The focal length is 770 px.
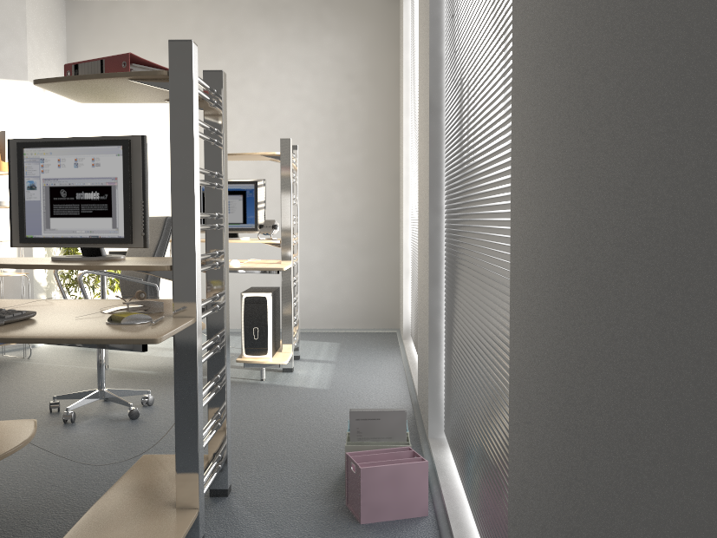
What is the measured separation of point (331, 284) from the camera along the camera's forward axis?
23.0 ft

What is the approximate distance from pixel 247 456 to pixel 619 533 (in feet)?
8.96

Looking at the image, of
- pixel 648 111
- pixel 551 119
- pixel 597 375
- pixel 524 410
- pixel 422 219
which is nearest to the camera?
pixel 648 111

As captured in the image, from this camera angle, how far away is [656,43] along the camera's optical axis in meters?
0.67

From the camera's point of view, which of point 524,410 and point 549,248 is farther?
point 524,410

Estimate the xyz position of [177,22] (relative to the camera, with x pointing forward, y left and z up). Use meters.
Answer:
(6.89, 1.63, 2.21)

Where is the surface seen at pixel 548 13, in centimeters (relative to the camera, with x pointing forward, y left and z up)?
(108, -27, 36)

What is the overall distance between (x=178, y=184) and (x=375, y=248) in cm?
472

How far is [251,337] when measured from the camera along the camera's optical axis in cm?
492

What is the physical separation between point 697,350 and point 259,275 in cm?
654

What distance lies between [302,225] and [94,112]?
214 centimetres

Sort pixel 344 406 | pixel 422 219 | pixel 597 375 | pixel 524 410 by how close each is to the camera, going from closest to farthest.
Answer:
pixel 597 375
pixel 524 410
pixel 422 219
pixel 344 406

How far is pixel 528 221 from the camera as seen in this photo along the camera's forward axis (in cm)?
123

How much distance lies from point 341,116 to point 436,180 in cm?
372

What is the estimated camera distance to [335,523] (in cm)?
261

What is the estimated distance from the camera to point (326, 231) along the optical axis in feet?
22.9

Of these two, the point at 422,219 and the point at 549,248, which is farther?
the point at 422,219

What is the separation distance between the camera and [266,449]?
3447 millimetres

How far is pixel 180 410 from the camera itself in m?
2.37

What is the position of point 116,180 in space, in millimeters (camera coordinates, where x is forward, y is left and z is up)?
(2569, 807, 297)

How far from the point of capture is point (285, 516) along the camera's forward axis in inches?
105

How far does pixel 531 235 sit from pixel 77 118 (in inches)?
258

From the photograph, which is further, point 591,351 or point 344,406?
point 344,406
